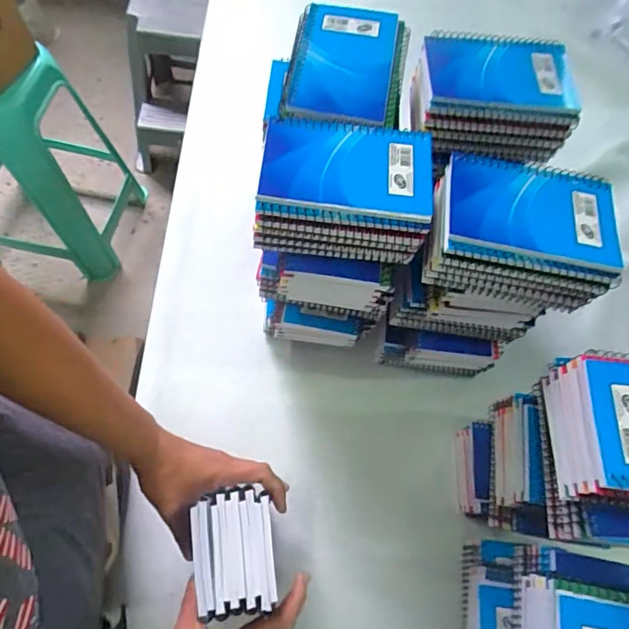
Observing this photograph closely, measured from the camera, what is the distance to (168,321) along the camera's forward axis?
0.638m

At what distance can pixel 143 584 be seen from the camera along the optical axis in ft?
1.624

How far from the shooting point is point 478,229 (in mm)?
355

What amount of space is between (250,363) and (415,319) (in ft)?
0.713

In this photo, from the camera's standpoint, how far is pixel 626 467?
0.970 feet

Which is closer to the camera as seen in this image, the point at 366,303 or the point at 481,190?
the point at 481,190

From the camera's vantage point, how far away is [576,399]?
13.08 inches

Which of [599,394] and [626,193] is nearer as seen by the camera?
[599,394]

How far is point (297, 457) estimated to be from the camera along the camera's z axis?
566 mm

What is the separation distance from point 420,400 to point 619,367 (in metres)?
0.290

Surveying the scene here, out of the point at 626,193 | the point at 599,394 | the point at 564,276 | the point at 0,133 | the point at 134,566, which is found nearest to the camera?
the point at 599,394

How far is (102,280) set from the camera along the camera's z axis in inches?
60.57

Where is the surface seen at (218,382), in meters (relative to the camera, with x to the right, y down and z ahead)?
(-0.116, 0.082, 0.589)

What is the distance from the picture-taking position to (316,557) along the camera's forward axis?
52.0 centimetres

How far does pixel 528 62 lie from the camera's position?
1.441ft

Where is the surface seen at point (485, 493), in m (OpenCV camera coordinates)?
(0.177, 0.185, 0.504)

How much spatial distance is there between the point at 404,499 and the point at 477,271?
303 millimetres

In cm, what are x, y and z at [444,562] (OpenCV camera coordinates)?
(13.8, 26.3, 51.6)

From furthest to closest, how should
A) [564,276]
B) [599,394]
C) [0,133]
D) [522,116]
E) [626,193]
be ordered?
[0,133] → [626,193] → [522,116] → [564,276] → [599,394]

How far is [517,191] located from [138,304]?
1.385 meters

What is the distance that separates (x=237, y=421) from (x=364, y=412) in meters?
0.152

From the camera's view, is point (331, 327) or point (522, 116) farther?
point (331, 327)

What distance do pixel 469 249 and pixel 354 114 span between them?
0.144m
